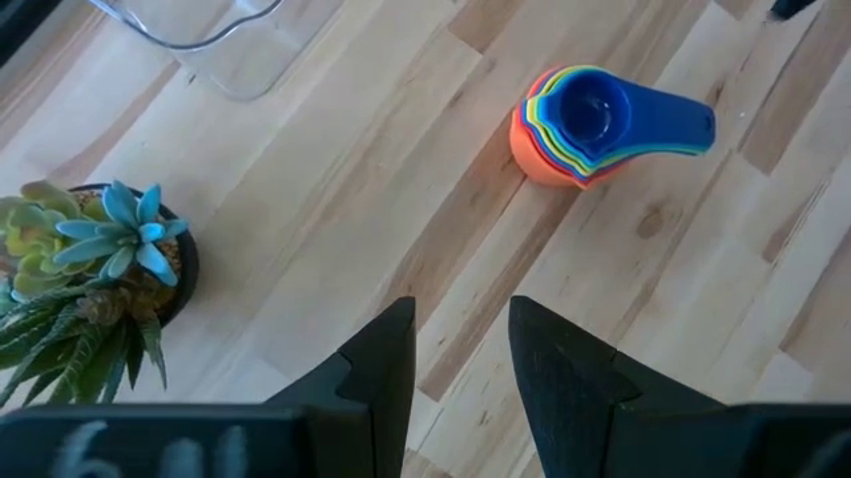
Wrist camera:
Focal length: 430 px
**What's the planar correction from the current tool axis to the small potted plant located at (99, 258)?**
193 millimeters left, 33 millimeters down

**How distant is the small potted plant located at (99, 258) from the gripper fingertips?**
approximately 230 millimeters

